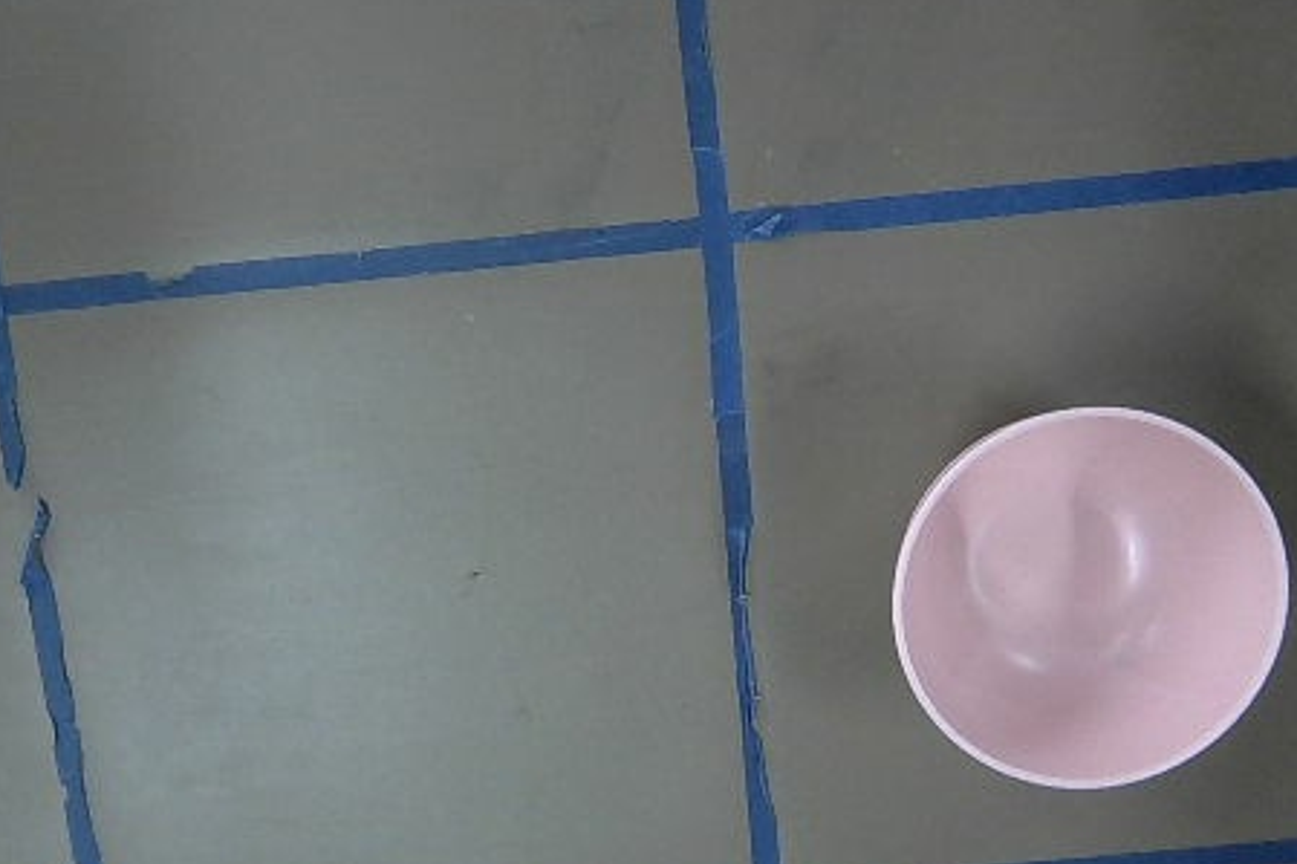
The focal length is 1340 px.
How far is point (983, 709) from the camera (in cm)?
43.2
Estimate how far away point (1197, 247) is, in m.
0.443
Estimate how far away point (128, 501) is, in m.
0.460
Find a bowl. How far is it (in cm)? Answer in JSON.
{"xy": [1090, 576], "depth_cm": 45.8}
